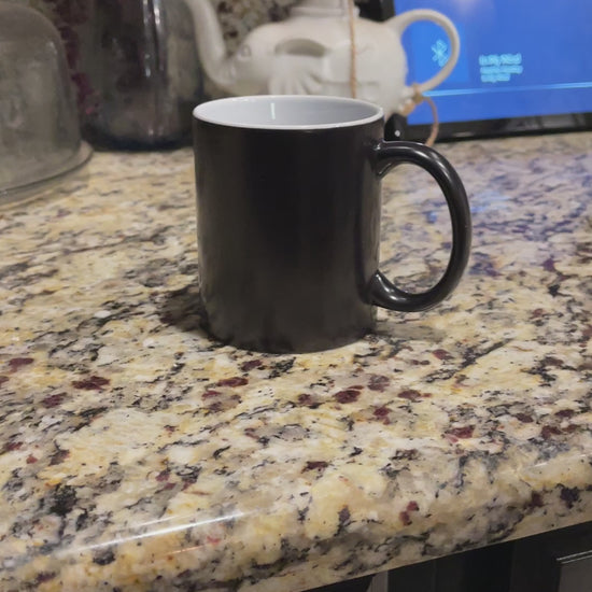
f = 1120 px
Lengthwise, the mug rim at column 253, row 99 comes in at around 8.1 centimeters.
Measured end to end, the mug handle at column 456, row 214 is approximately 6.7 centimeters.
In terms of distance to the camera, between the teapot handle at column 449, row 30 and the white mug interior the larger belongs to the teapot handle.
The width of the teapot handle at column 449, row 30 is 5.0 centimeters.
A grasp on the mug handle at column 456, row 214 requires a jaw opening of about 4.2 centimeters.
